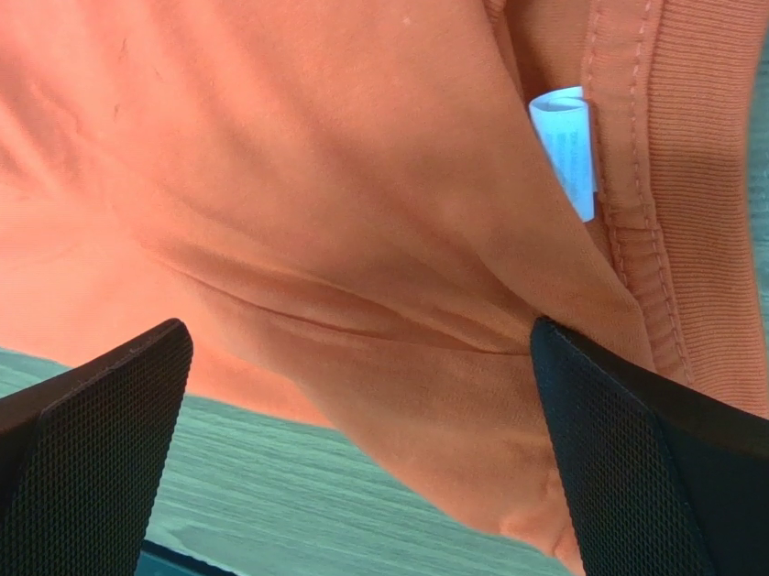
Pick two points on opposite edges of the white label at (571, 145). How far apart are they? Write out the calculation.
True span ~ 2.7 cm
Edge pixels: (552, 91), (594, 211)
Span in the image = sqrt((594 - 552)**2 + (211 - 91)**2) = 127 px
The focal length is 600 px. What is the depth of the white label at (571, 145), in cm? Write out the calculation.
Depth = focal length * true span / span in the image = 600 * 2.7 / 127 = 12.8 cm
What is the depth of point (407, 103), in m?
0.136
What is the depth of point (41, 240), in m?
0.221
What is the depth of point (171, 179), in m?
0.176
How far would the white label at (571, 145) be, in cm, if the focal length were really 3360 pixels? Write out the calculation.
Depth = focal length * true span / span in the image = 3360 * 2.7 / 127 = 71.4 cm
